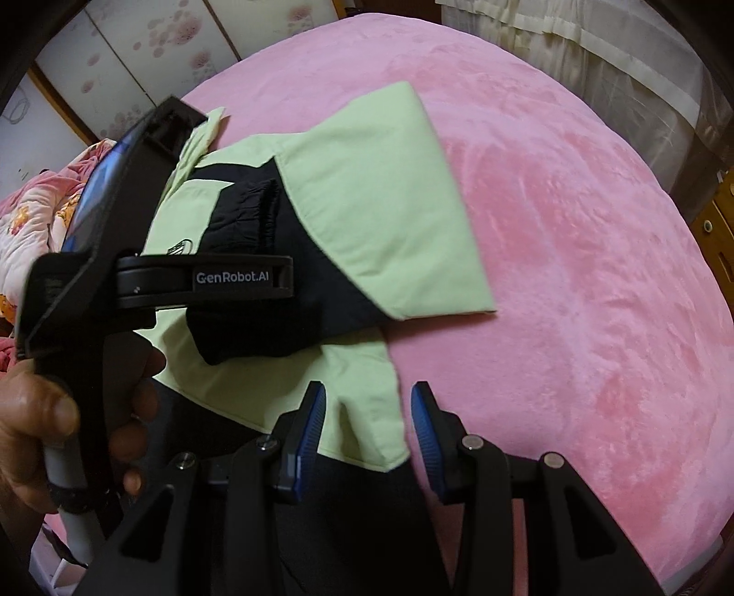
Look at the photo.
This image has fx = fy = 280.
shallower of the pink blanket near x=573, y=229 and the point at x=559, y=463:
the point at x=559, y=463
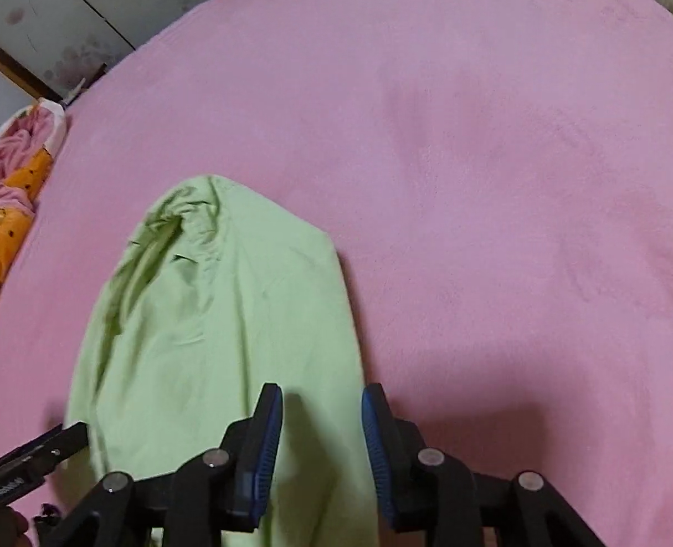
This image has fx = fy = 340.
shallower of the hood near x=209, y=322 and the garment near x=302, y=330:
the garment
